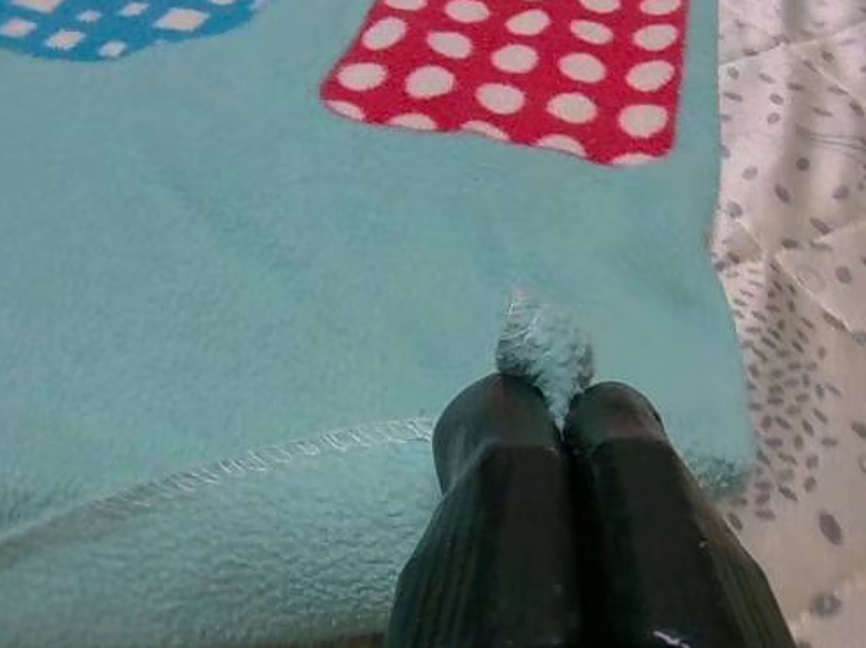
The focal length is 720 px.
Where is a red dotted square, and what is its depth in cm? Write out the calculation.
Location: (526, 55)
Edge pixels: (353, 42), (680, 76)
Apparent span = √((680 - 353)² + (76 - 42)²) = 329 px
Actual span ≈ 13.4 cm
Distance = focal length · actual span / apparent span = 720 · 13.4 / 329 = 29.3 cm
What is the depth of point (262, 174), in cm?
23.6
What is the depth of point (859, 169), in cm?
27.2
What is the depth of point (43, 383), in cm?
17.6
